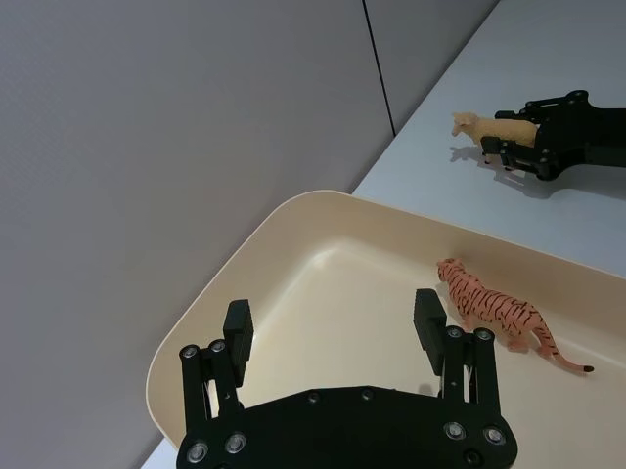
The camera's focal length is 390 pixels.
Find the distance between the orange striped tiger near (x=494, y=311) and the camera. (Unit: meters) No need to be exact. The distance between the lens and the orange striped tiger near (x=494, y=311) is 0.29 m.
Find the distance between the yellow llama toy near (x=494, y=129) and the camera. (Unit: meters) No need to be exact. The distance between the lens and the yellow llama toy near (x=494, y=129) is 0.40 m.
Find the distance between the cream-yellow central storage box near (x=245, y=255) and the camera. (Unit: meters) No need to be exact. The distance between the lens and the cream-yellow central storage box near (x=245, y=255) is 0.34 m.
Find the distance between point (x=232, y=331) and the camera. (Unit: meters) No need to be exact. The distance between the lens and point (x=232, y=331) is 0.16 m.
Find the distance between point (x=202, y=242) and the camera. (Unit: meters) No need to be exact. The distance between the lens and point (x=202, y=242) is 0.33 m.
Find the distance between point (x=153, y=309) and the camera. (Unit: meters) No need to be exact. The distance between the lens and point (x=153, y=309) is 0.31 m.
